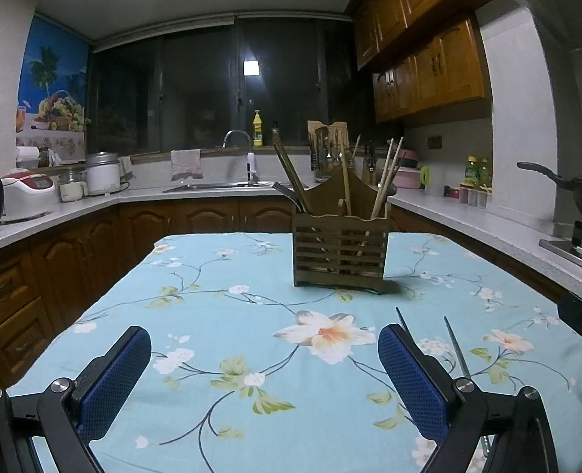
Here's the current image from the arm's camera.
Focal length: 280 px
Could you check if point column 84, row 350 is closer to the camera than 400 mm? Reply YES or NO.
YES.
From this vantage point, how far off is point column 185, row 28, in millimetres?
1683
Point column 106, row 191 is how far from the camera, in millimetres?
1539
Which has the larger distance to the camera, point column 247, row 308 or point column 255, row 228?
point column 255, row 228
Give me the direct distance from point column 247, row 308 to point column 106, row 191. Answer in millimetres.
1708
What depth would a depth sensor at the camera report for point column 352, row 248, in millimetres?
402
